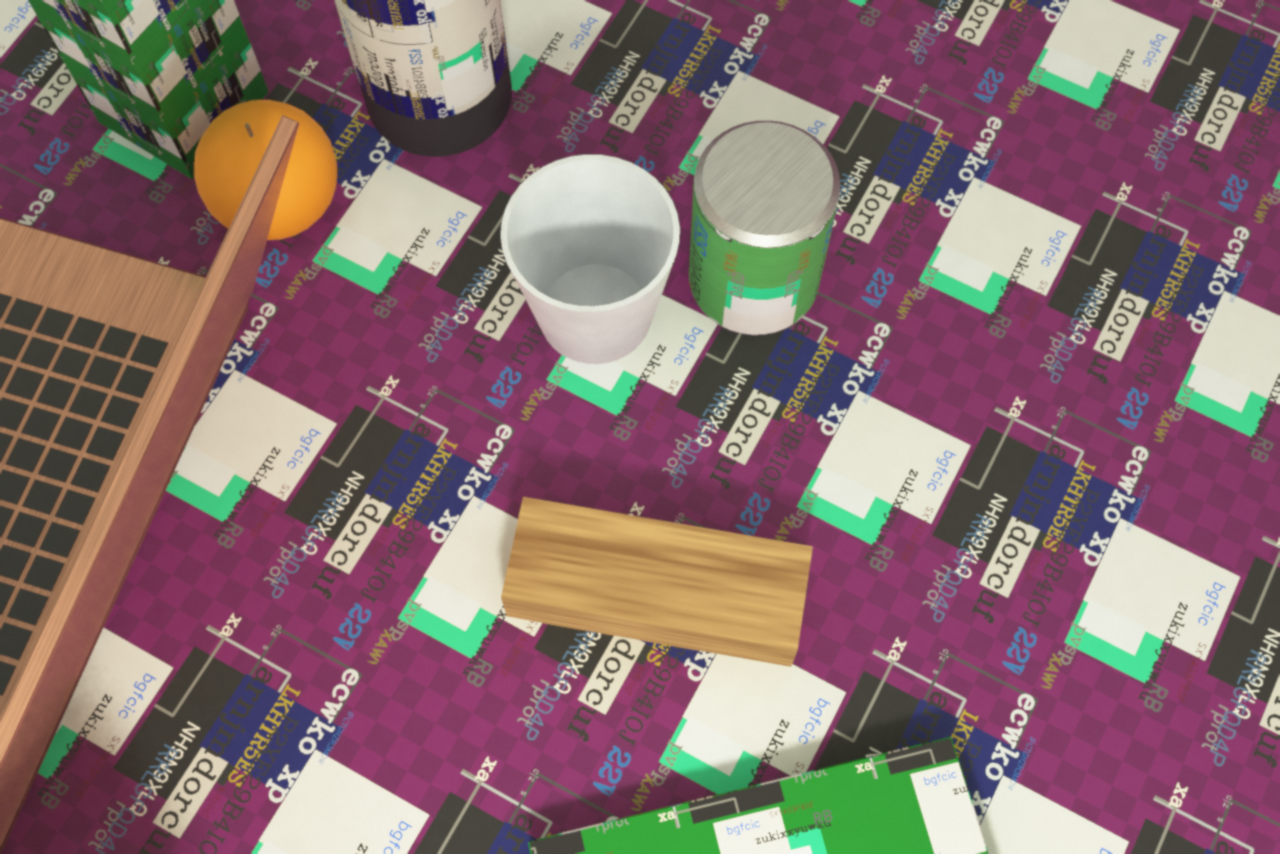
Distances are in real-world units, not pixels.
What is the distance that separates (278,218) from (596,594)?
0.27 metres

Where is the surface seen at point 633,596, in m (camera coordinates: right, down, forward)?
(-0.003, 0.085, 0.784)

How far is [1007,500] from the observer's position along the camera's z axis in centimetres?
84.0

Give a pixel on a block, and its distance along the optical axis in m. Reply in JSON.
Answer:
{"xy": [657, 581], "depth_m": 0.786}

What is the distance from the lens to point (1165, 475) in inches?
33.29

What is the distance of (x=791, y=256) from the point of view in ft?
2.60

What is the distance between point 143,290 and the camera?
876mm

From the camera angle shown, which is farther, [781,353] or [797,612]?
[781,353]

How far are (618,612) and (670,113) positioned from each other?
320 mm

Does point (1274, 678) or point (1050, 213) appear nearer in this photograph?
point (1274, 678)

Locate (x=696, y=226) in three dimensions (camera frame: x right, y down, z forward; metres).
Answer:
(0.029, -0.104, 0.811)

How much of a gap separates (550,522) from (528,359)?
11.5 cm

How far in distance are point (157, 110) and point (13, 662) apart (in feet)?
0.99

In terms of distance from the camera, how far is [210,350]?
2.429ft

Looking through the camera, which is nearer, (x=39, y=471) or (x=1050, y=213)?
(x=39, y=471)

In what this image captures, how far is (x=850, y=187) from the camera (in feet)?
3.00

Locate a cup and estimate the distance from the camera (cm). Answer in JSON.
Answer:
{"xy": [591, 253], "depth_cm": 88.1}

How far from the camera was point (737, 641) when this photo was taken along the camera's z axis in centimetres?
77.9

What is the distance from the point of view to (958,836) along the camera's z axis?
2.465 ft
